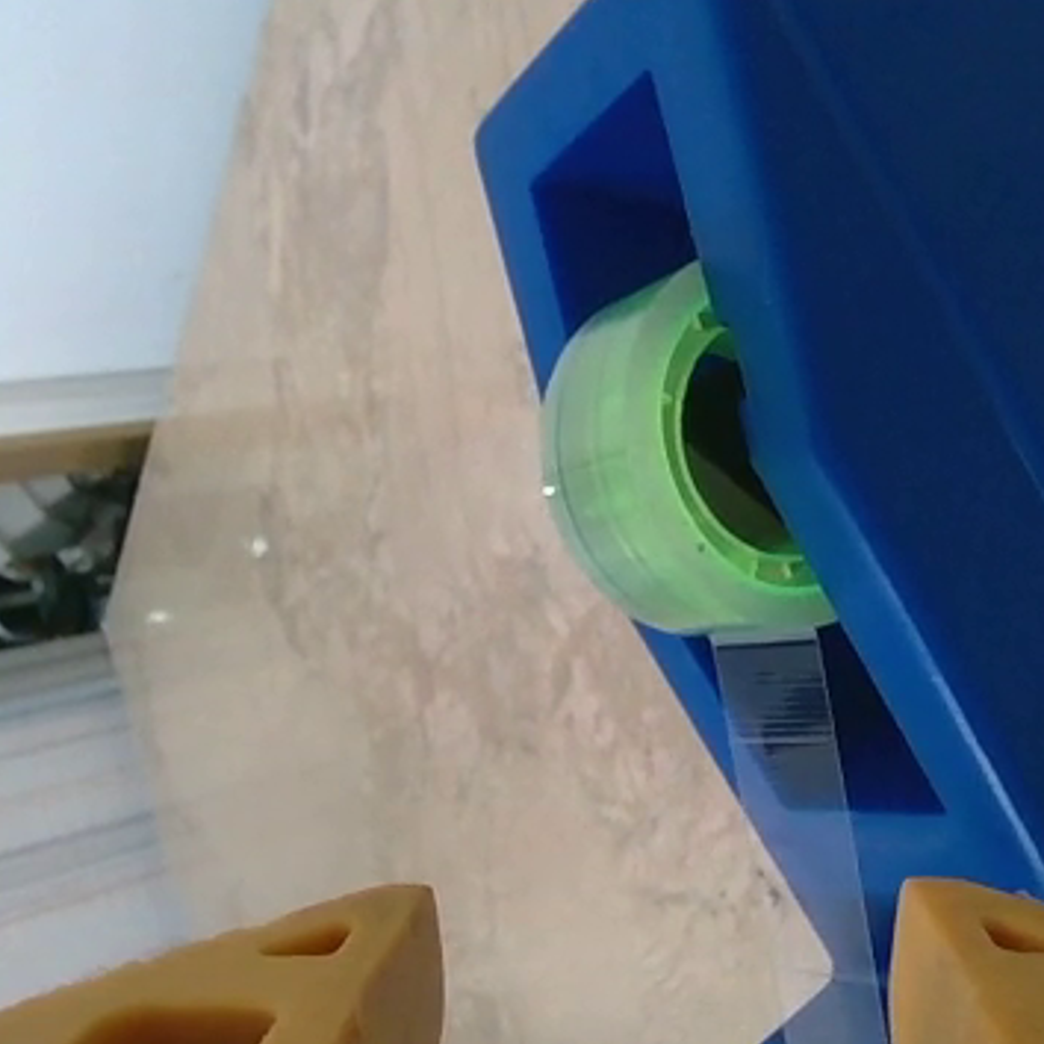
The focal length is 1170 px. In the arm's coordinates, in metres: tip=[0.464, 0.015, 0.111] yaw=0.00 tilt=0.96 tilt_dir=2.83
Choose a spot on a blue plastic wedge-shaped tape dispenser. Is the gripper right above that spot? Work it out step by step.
Blue plastic wedge-shaped tape dispenser: pixel (965, 317)
Where the gripper would land: (1039, 781)
Error right in the image ~ -0.014 m
Error up in the image ~ 0.047 m
Image right, in the arm's axes = (cos(yaw), sin(yaw)) = (cos(0.00), sin(0.00)) = (1.000, 0.000)
Image up, in the arm's axes = (-sin(yaw), cos(yaw)) = (0.000, 1.000)
Move = error right * image right + error up * image up = -0.014 * (1.000, 0.000) + 0.047 * (0.000, 1.000) = (-0.014, 0.047) m
Goal = tip + move = (0.464, 0.015) + (-0.014, 0.047) = (0.450, 0.062) m
Distance to move = sqrt((-0.014)**2 + 0.047**2) = 0.049 m
Lined up (within 0.02 m)? 0.049 >= 0.02, so no
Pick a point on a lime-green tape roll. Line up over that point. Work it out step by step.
Lime-green tape roll: pixel (665, 473)
Where the gripper would land: (1039, 781)
Error right in the image ~ -0.027 m
Error up in the image ~ 0.032 m
Image right, in the arm's axes = (cos(yaw), sin(yaw)) = (cos(0.00), sin(0.00)) = (1.000, 0.000)
Image up, in the arm's axes = (-sin(yaw), cos(yaw)) = (0.000, 1.000)
Move = error right * image right + error up * image up = -0.027 * (1.000, 0.000) + 0.032 * (0.000, 1.000) = (-0.027, 0.032) m
Goal = tip + move = (0.464, 0.015) + (-0.027, 0.032) = (0.437, 0.047) m
Distance to move = sqrt((-0.027)**2 + 0.032**2) = 0.042 m
Lined up already (within 0.02 m)? 0.042 >= 0.02, so no
